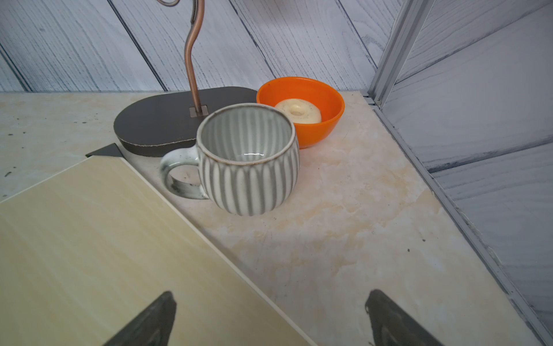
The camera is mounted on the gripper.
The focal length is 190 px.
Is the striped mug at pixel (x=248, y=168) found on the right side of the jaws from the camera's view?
no
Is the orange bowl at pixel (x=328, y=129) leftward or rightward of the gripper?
right
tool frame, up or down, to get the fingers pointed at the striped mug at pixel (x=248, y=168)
up
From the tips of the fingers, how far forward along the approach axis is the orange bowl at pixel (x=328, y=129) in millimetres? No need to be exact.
181
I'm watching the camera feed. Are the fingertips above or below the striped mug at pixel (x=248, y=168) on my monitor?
below
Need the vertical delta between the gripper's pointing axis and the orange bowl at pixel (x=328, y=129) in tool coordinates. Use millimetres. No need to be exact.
up: 36
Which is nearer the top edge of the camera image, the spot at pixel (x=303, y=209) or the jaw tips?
the spot at pixel (x=303, y=209)
